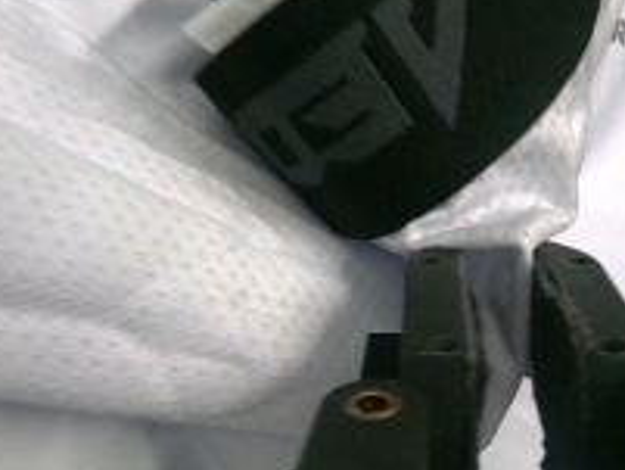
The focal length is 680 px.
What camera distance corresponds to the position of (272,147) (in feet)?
0.35

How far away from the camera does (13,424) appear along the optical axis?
0.10 metres

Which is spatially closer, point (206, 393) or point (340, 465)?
point (340, 465)

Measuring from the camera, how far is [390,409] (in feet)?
0.23

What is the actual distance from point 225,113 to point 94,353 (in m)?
0.04

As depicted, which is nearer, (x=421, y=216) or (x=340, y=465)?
(x=340, y=465)

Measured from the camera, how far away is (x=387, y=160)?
4.00 inches

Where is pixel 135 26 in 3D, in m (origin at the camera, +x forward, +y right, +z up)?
(0.136, -0.032, 0.039)

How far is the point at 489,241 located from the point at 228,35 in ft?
0.15

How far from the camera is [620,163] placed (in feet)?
0.59

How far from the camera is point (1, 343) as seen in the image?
77 millimetres

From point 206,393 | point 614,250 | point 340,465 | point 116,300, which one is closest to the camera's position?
point 340,465

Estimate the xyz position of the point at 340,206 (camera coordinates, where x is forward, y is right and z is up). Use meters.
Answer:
(0.098, 0.004, 0.004)

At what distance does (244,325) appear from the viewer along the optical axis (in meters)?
0.10

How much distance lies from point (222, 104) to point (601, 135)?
13.0 centimetres

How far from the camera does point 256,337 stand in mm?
99

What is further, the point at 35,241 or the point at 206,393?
the point at 206,393

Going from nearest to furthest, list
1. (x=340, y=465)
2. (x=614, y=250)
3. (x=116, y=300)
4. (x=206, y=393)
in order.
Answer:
1. (x=340, y=465)
2. (x=116, y=300)
3. (x=206, y=393)
4. (x=614, y=250)

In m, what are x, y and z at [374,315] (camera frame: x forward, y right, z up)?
(0.101, 0.010, -0.012)

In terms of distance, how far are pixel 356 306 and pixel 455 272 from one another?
0.052ft

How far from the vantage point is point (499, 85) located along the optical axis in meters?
0.10

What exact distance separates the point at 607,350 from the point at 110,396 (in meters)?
0.07

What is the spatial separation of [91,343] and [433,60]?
63mm
